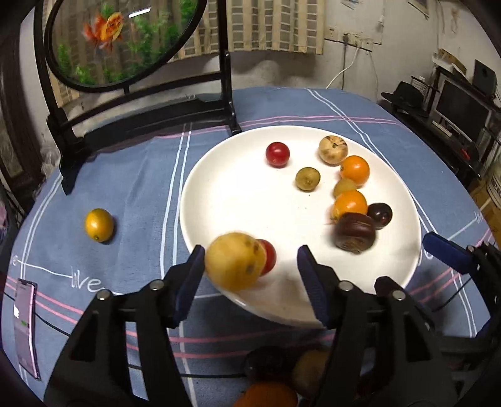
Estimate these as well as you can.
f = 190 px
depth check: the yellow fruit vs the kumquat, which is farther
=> kumquat
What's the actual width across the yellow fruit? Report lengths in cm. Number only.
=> 3.6
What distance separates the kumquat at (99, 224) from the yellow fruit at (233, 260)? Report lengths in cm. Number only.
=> 16.9
